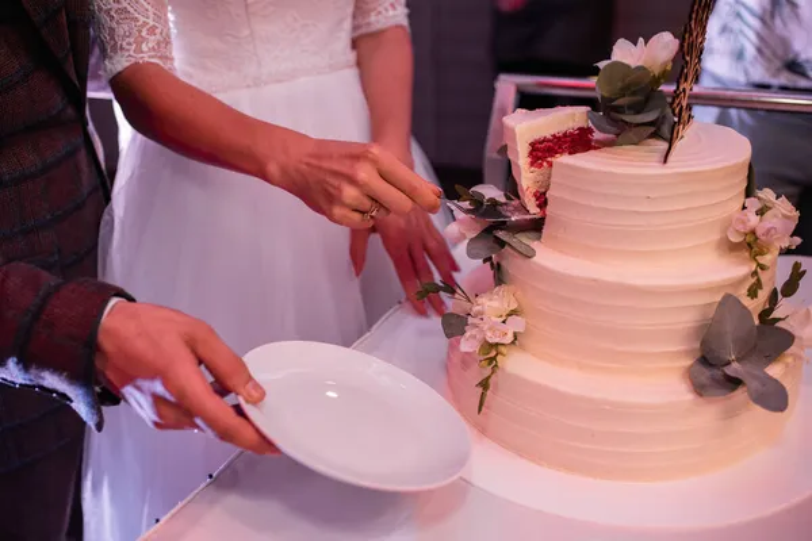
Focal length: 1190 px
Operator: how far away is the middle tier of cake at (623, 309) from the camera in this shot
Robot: 103.4 cm.
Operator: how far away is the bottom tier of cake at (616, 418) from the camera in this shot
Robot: 103.3 cm.
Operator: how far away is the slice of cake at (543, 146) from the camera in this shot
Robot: 110.0 cm.
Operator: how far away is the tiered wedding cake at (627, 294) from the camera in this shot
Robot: 102.7 cm.
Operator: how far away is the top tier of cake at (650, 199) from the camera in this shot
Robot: 102.7 cm.
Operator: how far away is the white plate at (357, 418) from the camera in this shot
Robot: 100.7 cm.
